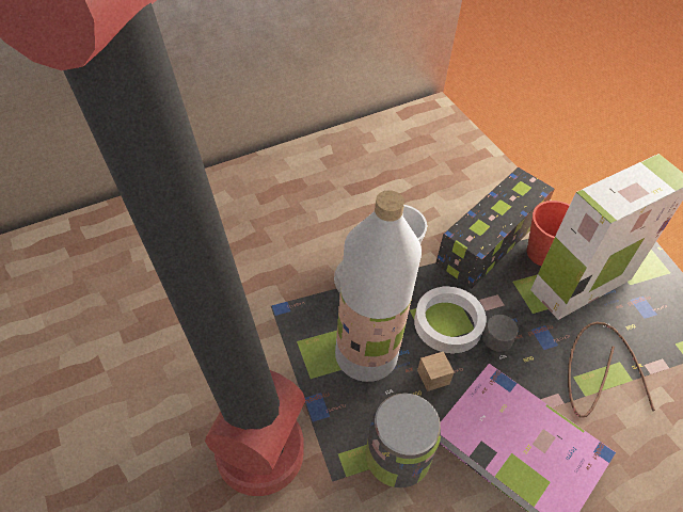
(1) Depth estimate for the spot at pixel x=634, y=427, please. Give it in millimeters.
Solution: Maybe 884mm.
(2) The spot at pixel x=580, y=262 is it farther from camera than the bottle located at x=376, y=290? (Y/N)
Solution: Y
(3) What is the true 3D distance from the bottle located at x=376, y=290 to the box located at x=607, y=234? Give it in millimeters.
Solution: Estimated: 319mm.
(4) Say how far the spot at pixel x=354, y=175 is from the spot at pixel x=115, y=14. Give it in millimeters.
Solution: 817mm
(5) Check if the spot at pixel x=354, y=175 is closer to camera than the spot at pixel x=33, y=78. (Y/N)
Solution: N
